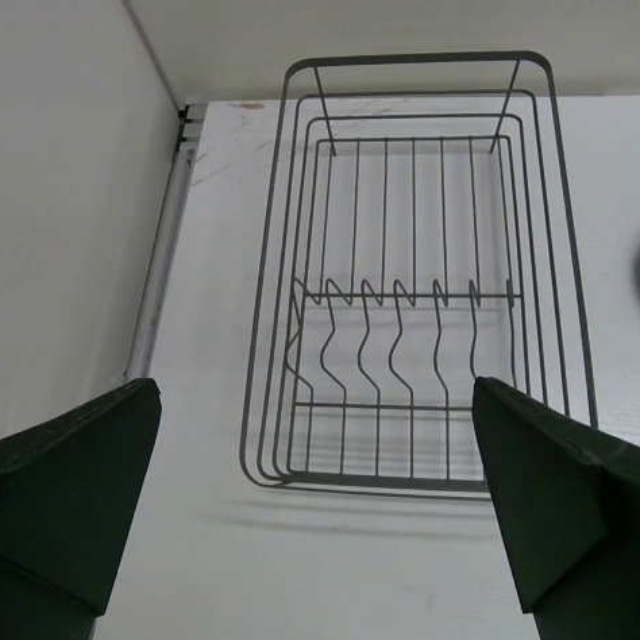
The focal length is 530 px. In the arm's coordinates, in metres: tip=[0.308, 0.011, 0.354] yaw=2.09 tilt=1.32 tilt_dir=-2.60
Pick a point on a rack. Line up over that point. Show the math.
Rack: pixel (419, 269)
Spot straight below the gripper: (363, 513)
Error right in the image ≈ 0.064 m
Error up in the image ≈ 0.233 m
Image right, in the arm's axes = (cos(yaw), sin(yaw)) = (cos(2.09), sin(2.09)) = (-0.496, 0.868)
Image up, in the arm's axes = (-sin(yaw), cos(yaw)) = (-0.868, -0.496)
Move = error right · image right + error up · image up = 0.064 · (-0.496, 0.868) + 0.233 · (-0.868, -0.496) = (-0.234, -0.060) m
New position = tip + move = (0.308, 0.011) + (-0.234, -0.060) = (0.074, -0.049) m
Distance to move = √((-0.234)² + (-0.060)²) = 0.242 m
Lined up already (within 0.02 m)? 0.242 ≥ 0.02, so no
